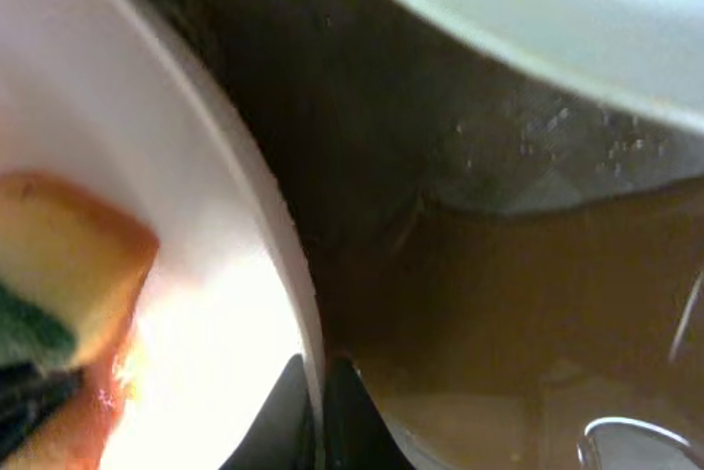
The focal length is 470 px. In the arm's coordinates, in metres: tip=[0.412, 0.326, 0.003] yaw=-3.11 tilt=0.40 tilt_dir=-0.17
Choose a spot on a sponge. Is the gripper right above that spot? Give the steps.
Sponge: pixel (2, 280)
Going straight down, the gripper lands at: (328, 360)
Gap right in the image: about -0.057 m
Gap up in the image: about 0.020 m
Image right, in the arm's axes = (cos(yaw), sin(yaw)) = (cos(-3.11), sin(-3.11)) = (-1.000, -0.032)
Image up, in the arm's axes = (-sin(yaw), cos(yaw)) = (0.032, -1.000)
Move = gap right * image right + gap up * image up = -0.057 * (-1.000, -0.032) + 0.020 * (0.032, -1.000) = (0.058, -0.018) m
New position = tip + move = (0.412, 0.326) + (0.058, -0.018) = (0.470, 0.308) m
Length of the move = sqrt(0.058^2 + (-0.018)^2) = 0.061 m
Lined up (within 0.02 m)? 0.061 >= 0.02, so no
